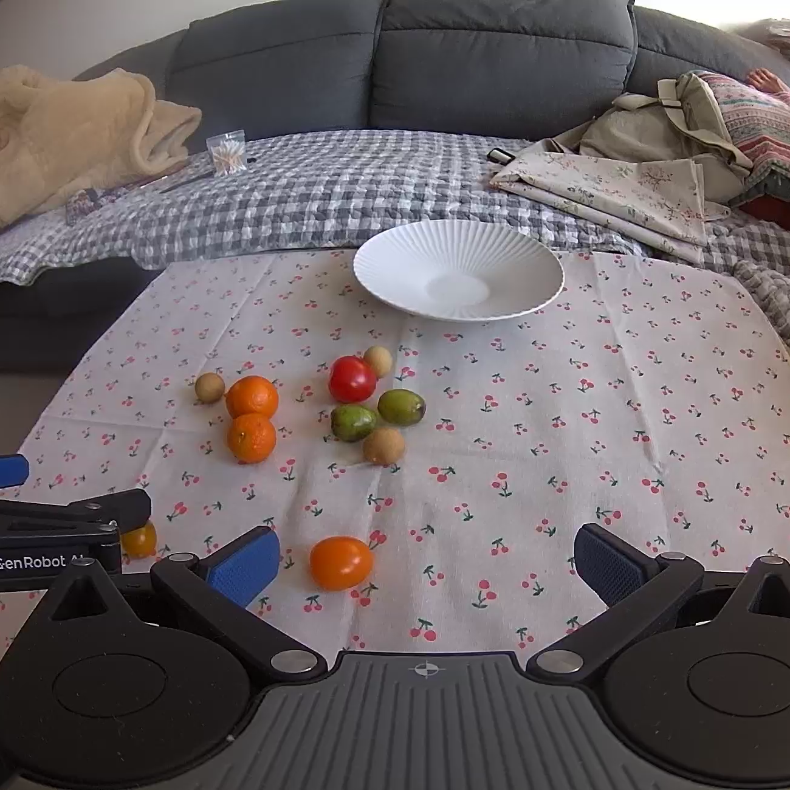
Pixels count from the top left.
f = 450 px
Quick one: is the small tan round fruit located at <384, 448> under 5.5 centimeters wide? yes
The white ribbed ceramic plate or the small tan round fruit located at <384, 448>, farther from camera? the white ribbed ceramic plate
